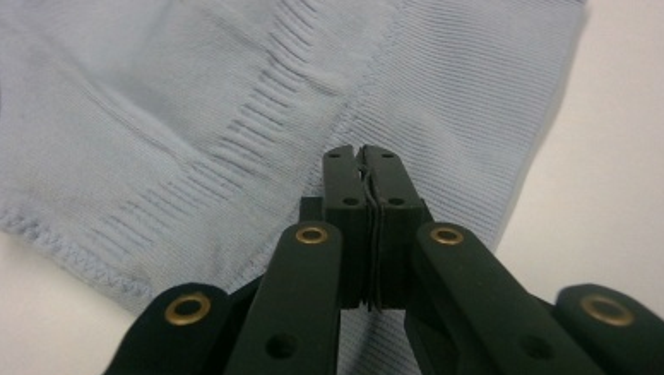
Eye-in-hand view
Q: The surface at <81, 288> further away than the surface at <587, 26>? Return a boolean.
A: False
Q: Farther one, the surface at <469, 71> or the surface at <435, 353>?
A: The surface at <469, 71>
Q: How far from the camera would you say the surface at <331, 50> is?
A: Roughly 139 mm
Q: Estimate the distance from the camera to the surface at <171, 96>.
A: Roughly 141 mm
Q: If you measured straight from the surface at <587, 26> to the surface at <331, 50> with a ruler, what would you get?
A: Roughly 108 mm
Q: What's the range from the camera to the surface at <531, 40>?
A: Roughly 142 mm
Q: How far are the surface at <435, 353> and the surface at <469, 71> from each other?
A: Roughly 105 mm
